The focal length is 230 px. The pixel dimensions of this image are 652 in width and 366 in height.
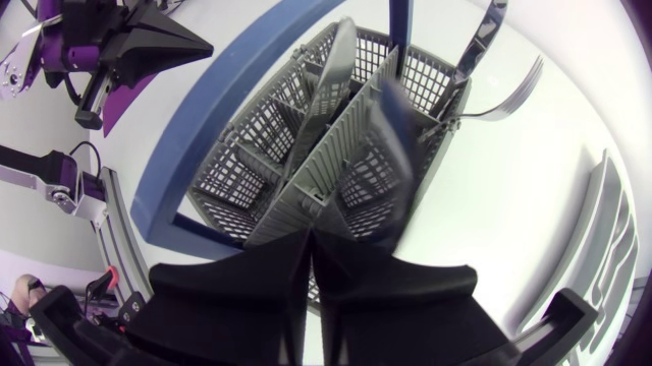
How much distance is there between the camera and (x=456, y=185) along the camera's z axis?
0.24 meters

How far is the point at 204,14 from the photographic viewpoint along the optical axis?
0.51 meters

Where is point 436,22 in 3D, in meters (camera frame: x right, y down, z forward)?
(0.237, -0.294, 0.342)

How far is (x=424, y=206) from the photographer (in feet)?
0.80

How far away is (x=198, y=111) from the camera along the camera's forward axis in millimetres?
58

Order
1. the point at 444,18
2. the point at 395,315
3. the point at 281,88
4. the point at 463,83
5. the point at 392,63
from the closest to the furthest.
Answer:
1. the point at 395,315
2. the point at 463,83
3. the point at 392,63
4. the point at 281,88
5. the point at 444,18

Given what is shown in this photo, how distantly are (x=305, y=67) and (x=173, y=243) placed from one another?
0.631 feet

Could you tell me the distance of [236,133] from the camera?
19.0 centimetres

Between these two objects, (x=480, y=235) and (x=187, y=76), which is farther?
(x=187, y=76)

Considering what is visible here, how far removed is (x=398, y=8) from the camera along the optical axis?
5.38 inches

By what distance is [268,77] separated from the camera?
349 millimetres

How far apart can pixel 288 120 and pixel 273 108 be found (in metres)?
0.02

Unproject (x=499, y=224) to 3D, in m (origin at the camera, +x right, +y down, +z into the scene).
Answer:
(0.225, 0.065, 0.214)

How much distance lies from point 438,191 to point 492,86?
0.22 metres

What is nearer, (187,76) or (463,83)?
(463,83)

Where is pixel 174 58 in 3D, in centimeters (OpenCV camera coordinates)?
(-11.7, -9.3, 14.8)

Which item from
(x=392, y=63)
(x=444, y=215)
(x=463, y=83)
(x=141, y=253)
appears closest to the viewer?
(x=463, y=83)

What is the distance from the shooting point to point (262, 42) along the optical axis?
0.198ft

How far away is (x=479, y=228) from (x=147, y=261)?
1.556 feet

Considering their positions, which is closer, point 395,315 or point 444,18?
point 395,315

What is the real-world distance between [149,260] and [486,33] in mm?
490

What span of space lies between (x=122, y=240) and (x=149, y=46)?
0.31 meters

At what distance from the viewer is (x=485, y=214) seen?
0.22 meters
